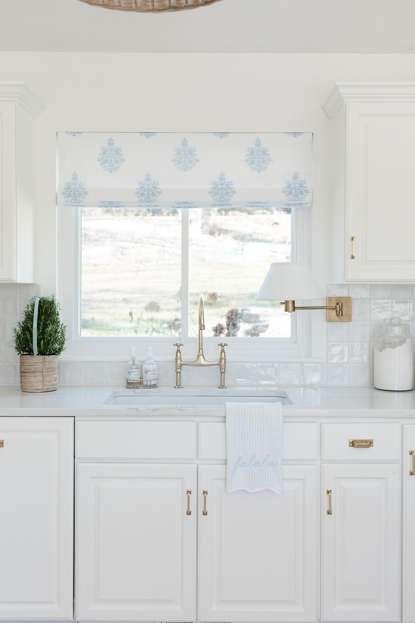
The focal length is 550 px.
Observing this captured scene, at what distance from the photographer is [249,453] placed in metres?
2.06

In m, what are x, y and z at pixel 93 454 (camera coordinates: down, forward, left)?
(0.54, 2.10, 0.43)

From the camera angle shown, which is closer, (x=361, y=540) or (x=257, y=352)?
(x=361, y=540)

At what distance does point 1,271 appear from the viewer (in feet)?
7.92

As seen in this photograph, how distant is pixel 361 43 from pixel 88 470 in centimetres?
224

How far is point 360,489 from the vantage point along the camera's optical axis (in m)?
2.09

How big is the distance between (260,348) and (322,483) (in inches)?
33.7

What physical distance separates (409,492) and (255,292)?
1202mm

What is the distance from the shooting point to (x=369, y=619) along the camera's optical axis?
208cm

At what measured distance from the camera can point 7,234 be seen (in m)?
2.41

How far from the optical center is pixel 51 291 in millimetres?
2730

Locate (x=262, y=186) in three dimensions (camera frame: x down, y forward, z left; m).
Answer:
(-0.60, 2.67, -0.27)

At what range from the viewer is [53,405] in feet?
7.10

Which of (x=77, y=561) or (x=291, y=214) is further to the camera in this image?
(x=291, y=214)

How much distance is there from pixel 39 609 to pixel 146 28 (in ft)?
7.98

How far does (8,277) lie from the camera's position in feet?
7.94

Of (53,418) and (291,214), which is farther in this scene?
(291,214)

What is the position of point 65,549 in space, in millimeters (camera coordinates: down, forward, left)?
(901, 2087, 538)

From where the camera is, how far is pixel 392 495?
6.84 ft

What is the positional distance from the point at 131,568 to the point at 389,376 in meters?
1.38

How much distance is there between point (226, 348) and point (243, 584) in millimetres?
1094
